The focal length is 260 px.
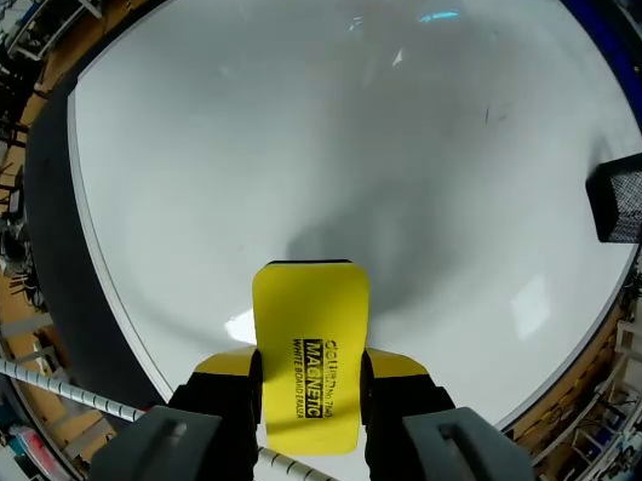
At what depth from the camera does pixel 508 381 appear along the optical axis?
15.2 centimetres

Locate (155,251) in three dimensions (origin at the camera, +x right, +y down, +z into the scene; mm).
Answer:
(-120, 8, 158)

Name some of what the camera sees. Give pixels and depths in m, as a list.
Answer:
- yellow rectangular eraser (309, 338): 0.096 m

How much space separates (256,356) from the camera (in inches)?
3.61

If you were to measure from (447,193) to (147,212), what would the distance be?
8.40 inches

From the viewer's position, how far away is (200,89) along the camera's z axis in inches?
6.17

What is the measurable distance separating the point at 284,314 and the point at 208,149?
0.413 feet

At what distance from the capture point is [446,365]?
0.504 ft

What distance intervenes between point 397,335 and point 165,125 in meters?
0.229

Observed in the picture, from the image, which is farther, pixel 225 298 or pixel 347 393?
pixel 225 298

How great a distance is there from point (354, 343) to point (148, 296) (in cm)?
15.6

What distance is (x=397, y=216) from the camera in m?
0.154

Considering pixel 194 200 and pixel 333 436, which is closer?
pixel 333 436

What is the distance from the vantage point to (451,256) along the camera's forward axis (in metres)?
0.153

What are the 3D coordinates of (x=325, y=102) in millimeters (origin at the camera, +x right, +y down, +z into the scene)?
(4, -93, 155)

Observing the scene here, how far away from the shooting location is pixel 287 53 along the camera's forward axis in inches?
6.10

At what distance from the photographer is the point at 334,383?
3.74 inches
